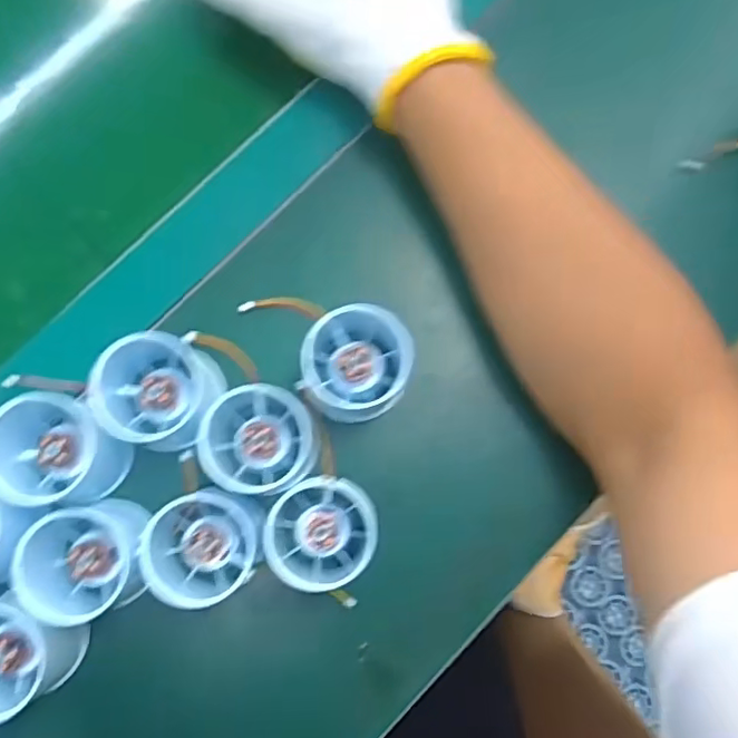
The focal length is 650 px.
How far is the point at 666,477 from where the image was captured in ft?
0.931

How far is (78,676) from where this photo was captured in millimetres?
333

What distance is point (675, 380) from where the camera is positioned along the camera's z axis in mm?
286

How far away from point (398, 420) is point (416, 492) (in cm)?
4.4

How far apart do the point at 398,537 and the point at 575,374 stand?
0.143m

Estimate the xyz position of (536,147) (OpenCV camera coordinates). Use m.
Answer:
(0.082, -0.107, 0.321)

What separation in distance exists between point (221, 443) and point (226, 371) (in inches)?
1.76

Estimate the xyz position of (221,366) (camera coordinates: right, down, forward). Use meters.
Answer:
(-0.082, -0.001, 0.366)

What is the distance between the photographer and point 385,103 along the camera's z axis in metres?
0.352

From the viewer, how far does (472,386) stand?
0.381 metres

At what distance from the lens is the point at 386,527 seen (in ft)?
1.246

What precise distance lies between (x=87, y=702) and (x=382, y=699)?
157 millimetres

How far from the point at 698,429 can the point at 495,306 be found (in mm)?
118

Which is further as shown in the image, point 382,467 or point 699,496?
point 382,467

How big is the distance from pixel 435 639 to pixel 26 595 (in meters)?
0.213

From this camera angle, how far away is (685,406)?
28.2 centimetres

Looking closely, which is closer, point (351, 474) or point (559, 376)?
point (559, 376)

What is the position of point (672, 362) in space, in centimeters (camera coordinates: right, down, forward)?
(13.7, -0.2, 28.7)

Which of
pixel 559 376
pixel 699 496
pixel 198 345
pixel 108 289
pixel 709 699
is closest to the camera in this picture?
pixel 709 699

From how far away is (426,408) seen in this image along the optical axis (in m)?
0.386

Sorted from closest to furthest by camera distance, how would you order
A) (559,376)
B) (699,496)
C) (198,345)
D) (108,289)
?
(699,496)
(559,376)
(198,345)
(108,289)

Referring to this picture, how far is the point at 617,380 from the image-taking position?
302mm

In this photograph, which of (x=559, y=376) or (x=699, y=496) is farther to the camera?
(x=559, y=376)
